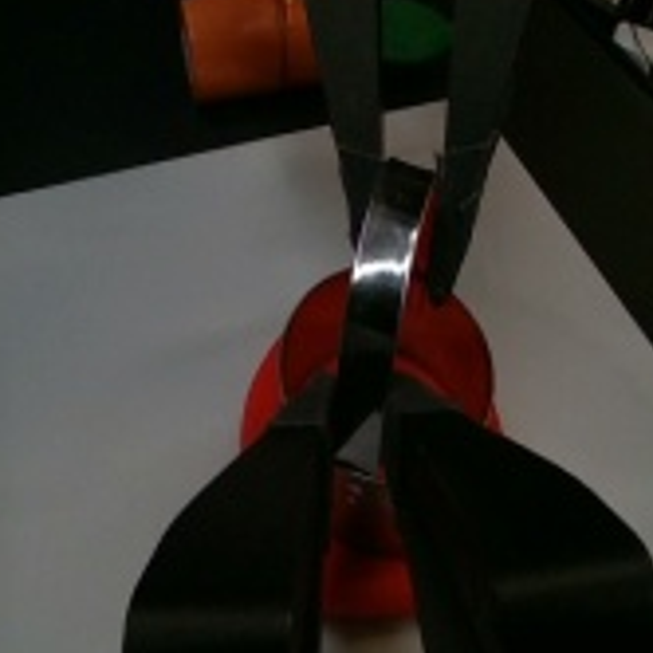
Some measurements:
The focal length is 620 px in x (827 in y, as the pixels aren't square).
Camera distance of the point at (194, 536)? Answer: Estimated at 0.087 m.
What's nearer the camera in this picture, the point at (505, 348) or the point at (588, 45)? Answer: Looks like the point at (505, 348).
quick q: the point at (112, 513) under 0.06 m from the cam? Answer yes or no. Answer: no
